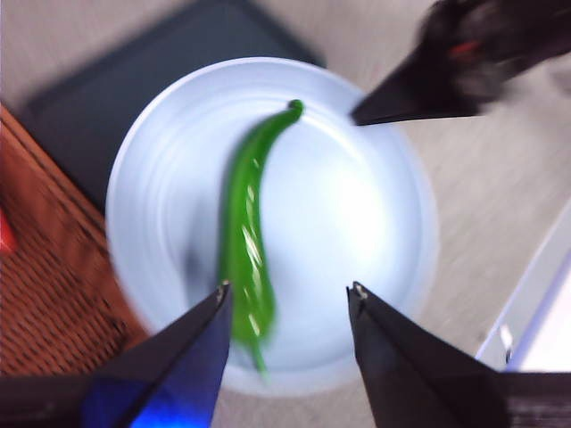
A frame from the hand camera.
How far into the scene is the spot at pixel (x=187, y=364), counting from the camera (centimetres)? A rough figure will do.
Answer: Approximately 8 cm.
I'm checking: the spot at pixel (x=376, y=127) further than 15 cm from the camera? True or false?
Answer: true
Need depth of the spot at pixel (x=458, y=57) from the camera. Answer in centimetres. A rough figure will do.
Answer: About 24 cm.
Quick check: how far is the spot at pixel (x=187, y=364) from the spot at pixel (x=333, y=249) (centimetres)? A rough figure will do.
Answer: Somewhere around 23 cm.
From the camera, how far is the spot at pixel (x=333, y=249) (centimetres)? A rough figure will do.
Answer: The spot at pixel (x=333, y=249) sits about 30 cm away.
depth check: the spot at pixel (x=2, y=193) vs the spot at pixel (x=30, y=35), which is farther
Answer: The spot at pixel (x=30, y=35) sits farther back.
